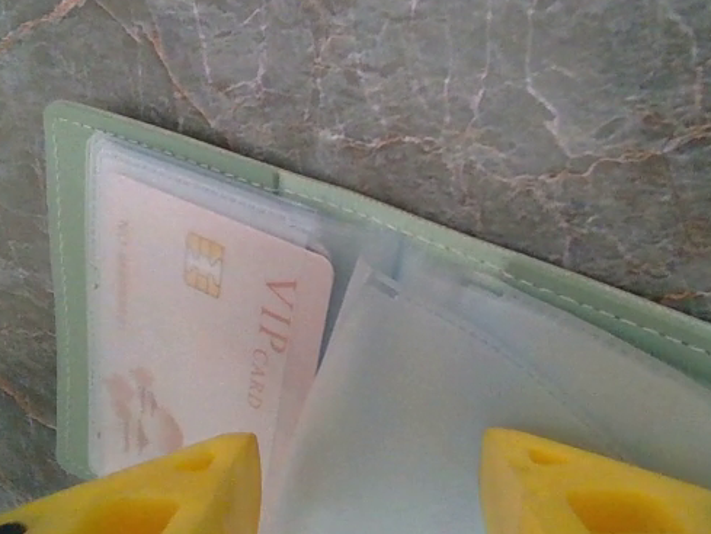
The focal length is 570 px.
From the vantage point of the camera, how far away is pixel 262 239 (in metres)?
0.100

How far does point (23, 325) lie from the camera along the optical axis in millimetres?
167

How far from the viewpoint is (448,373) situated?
0.317 feet

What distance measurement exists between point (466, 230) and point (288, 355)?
0.041 m

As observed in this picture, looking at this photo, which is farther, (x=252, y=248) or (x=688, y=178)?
(x=252, y=248)

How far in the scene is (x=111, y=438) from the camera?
0.472ft

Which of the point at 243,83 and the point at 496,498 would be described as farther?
the point at 243,83

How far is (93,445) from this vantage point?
150 millimetres

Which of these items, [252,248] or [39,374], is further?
[39,374]

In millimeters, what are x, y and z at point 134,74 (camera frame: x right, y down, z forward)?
(-47, -41, 119)

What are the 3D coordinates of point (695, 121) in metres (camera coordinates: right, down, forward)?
(0.045, -0.019, 0.073)

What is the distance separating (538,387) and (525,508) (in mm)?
25

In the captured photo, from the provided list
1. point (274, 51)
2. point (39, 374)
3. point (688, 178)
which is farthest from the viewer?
point (39, 374)

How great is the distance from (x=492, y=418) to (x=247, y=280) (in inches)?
1.93

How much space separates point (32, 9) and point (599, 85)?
12.4 centimetres

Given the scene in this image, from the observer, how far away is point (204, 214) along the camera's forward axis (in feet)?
0.343

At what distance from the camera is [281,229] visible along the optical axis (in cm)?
9.9

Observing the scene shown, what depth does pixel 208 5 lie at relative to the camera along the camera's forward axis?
10.5 centimetres

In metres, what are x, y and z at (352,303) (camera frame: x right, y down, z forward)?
(-0.001, 0.006, 0.101)

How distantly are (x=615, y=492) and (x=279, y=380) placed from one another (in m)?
0.062

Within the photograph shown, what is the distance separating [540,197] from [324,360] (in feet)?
0.158

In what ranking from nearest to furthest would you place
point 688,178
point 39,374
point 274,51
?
point 688,178 → point 274,51 → point 39,374

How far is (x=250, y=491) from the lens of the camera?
0.090 meters
